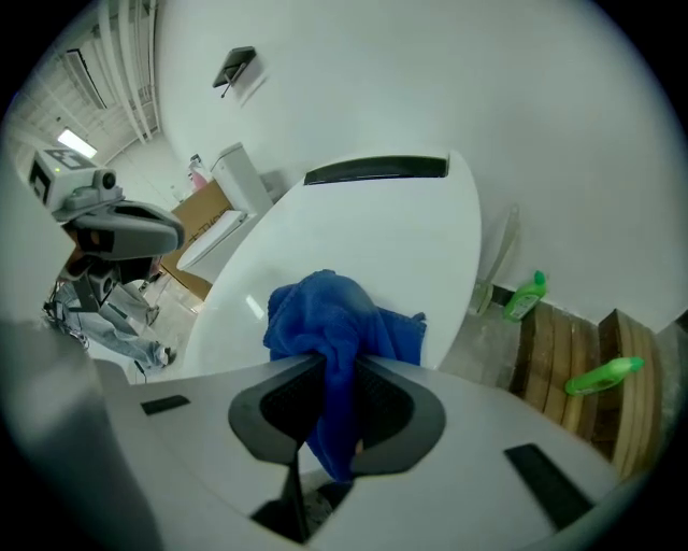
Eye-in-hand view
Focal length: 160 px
Query: I'd like the distance from the camera to the toilet lid at pixel (366, 238).
Result: Looks like 18.3 cm.
Query: What's the distance to the blue cloth from the camera position?
Result: The camera is 9.9 cm from the blue cloth.
